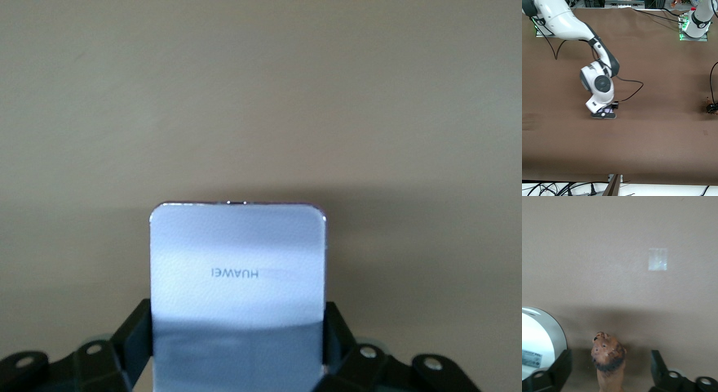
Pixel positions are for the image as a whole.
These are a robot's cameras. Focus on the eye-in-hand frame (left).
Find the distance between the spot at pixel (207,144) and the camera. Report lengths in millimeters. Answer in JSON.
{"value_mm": 198}

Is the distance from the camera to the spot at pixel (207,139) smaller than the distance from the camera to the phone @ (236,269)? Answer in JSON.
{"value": false}

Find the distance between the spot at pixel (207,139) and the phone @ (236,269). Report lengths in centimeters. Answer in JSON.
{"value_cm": 9.7}

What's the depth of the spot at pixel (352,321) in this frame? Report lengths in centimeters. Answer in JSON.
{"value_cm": 21.7}

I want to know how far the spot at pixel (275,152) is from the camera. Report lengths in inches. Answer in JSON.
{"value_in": 7.9}

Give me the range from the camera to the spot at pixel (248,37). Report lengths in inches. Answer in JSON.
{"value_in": 7.6}

